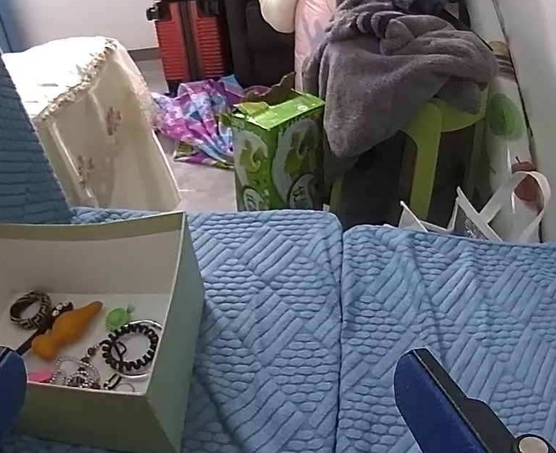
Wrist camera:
What's the camera's distance to the spot at column 430, row 378 (centimetres)? Leave out the unit. Answer: 10.3
Say the depth of the box at column 102, row 416. Measure in centimetres. Leave out the unit. Answer: 26.0
Give an estimate of the distance between the green printed carton at column 277, row 152 and the box at column 102, row 416. Measure in centimetres. Leave out the unit. Answer: 67.9
what is distance between the spot at column 183, row 356 and the spot at column 368, row 164
Measure in centimetres. Leave out the unit. Answer: 71.2
